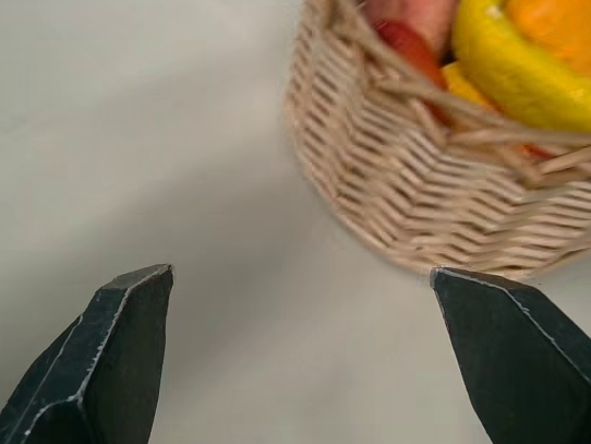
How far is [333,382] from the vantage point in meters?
0.193

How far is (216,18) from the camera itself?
1.023 feet

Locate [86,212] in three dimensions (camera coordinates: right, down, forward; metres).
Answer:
(-0.109, -0.005, 0.219)

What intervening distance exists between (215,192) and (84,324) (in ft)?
0.573

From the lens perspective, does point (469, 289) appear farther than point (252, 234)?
No

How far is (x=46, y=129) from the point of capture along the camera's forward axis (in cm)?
24.1

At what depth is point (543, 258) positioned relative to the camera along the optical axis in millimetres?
205

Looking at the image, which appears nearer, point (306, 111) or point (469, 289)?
point (469, 289)

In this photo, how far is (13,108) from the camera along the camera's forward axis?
0.245m

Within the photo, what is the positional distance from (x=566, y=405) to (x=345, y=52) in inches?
6.07

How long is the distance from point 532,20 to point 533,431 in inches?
8.10

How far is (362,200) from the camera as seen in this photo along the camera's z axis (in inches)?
8.65

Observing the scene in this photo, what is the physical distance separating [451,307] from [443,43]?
18.9 cm

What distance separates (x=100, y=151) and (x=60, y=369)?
8.09 inches

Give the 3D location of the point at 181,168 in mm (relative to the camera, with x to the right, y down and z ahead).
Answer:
(-64, -30, 242)

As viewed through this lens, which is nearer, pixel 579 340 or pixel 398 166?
pixel 579 340

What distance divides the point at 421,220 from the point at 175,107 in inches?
6.32

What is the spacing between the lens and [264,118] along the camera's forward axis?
0.268 m

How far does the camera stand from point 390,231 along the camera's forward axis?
220 mm

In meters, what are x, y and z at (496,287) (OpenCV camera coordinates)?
(0.037, 0.012, 0.080)

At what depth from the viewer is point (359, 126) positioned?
19.4cm

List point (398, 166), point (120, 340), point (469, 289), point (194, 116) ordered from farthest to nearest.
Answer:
1. point (194, 116)
2. point (398, 166)
3. point (469, 289)
4. point (120, 340)

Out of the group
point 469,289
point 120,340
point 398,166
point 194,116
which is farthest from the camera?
point 194,116
